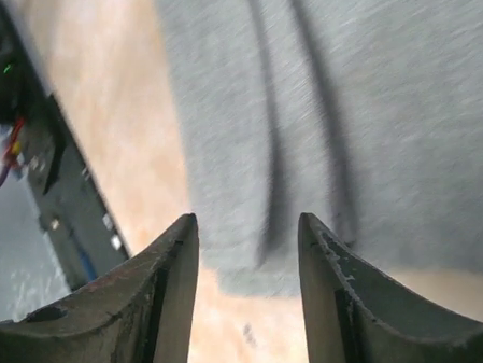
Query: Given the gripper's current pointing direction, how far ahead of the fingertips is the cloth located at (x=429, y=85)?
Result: Roughly 2.8 centimetres.
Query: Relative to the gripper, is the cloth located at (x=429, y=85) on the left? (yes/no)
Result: No.
